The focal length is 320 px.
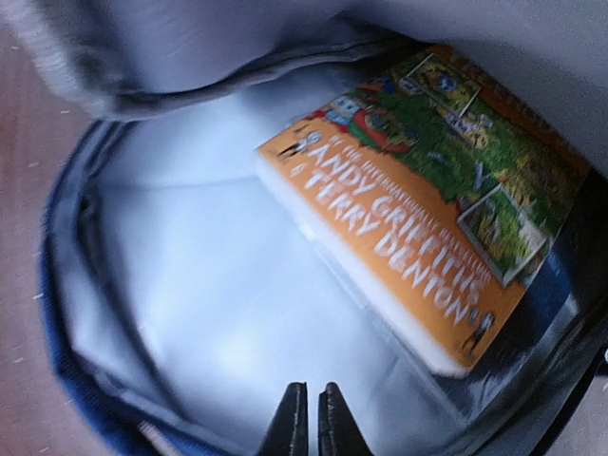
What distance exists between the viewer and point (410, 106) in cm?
15.5

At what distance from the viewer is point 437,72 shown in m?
0.164

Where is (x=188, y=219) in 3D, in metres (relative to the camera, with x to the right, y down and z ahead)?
(-0.065, -0.003, 0.168)

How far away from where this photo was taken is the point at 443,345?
0.114 m

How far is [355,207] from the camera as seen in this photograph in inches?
5.22

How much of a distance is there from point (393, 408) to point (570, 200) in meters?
0.152

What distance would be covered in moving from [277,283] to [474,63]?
0.174 meters

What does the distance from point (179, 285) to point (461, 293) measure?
136 millimetres

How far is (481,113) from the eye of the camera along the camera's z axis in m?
0.154

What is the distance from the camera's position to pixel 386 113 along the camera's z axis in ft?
0.500

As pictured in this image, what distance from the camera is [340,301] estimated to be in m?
0.167

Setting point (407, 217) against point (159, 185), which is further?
point (159, 185)

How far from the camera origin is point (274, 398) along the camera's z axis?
5.72 inches

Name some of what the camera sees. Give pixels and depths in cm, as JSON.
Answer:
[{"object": "orange book", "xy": [418, 218], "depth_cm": 13.2}]

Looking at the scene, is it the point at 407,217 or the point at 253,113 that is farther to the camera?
the point at 253,113

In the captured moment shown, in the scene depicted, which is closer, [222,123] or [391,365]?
[391,365]

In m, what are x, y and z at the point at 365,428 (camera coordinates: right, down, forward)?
(0.030, 0.109, 0.148)
